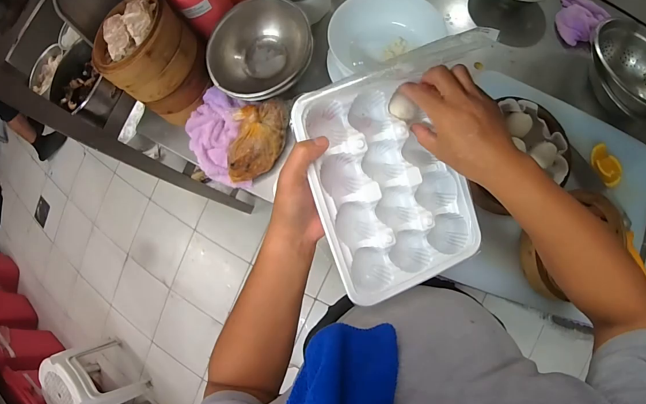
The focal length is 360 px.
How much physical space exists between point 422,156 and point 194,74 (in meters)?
0.38

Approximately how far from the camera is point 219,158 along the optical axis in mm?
559

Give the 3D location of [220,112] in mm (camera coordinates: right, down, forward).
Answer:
(-173, -142, 559)

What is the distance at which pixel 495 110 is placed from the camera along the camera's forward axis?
30.8 centimetres

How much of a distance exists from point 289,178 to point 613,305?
1.091ft

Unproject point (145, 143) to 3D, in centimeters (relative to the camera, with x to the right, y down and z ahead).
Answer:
(-54.0, -15.9, 96.4)

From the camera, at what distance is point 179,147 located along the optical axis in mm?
611

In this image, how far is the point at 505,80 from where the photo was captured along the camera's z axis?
519mm

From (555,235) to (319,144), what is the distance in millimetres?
233

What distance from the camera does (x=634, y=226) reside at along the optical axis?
0.42 m

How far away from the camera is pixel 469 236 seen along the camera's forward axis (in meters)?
0.39

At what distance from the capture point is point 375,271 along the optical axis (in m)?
0.39

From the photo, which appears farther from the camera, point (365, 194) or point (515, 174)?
point (365, 194)

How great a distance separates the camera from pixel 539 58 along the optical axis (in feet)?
1.74

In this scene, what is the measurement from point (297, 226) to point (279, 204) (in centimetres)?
2.9

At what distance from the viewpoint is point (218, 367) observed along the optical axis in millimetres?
353

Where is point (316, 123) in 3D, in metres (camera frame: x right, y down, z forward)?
(-0.008, -0.085, 0.377)

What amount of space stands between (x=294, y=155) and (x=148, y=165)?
569 mm

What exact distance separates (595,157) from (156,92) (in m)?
0.72
